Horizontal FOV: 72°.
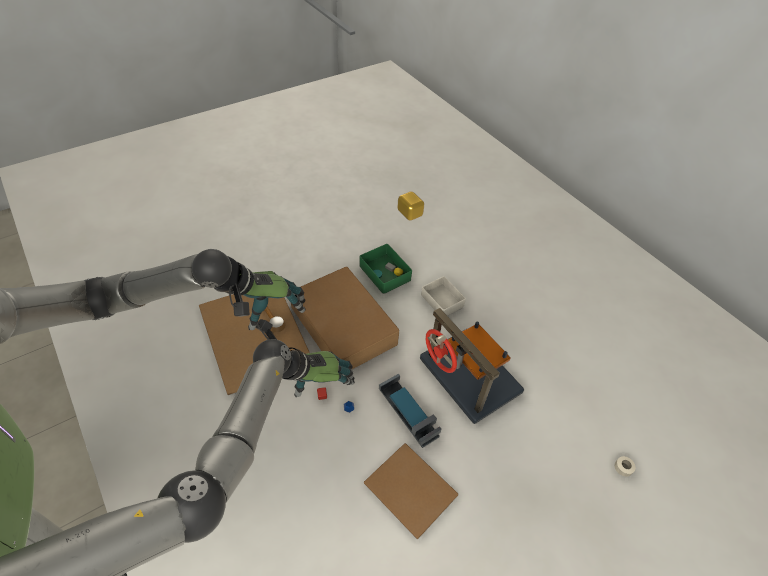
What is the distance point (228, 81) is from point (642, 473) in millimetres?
2834

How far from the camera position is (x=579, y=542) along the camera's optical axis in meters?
1.077

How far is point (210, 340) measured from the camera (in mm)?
1353

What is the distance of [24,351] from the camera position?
2.223 m

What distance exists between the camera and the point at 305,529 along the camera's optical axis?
3.517 ft

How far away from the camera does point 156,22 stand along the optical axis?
260.5 cm

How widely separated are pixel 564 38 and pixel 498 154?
1.501ft

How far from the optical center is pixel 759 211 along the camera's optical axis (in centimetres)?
156.0

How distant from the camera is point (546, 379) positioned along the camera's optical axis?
132.7 centimetres

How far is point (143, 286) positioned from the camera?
1.064m

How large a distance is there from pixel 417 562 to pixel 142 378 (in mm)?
766

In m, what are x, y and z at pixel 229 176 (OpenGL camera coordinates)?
(-0.527, 0.381, -1.804)

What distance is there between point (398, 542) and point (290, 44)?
9.341 ft

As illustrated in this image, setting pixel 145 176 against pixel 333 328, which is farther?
pixel 145 176

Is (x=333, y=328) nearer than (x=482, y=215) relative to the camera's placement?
Yes

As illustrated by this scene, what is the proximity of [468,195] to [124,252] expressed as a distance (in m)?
1.095

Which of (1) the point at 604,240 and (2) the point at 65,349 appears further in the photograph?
(1) the point at 604,240

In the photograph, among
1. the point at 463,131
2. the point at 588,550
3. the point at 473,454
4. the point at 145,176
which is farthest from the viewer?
the point at 463,131

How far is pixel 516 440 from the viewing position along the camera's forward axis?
1.217 metres

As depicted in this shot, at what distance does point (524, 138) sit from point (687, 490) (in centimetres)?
153.0

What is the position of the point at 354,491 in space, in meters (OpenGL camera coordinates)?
(-0.063, -0.433, -1.126)

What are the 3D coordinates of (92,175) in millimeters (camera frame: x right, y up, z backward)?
(-980, 378, -1778)

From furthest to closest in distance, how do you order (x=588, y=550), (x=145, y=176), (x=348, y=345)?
(x=145, y=176) → (x=348, y=345) → (x=588, y=550)
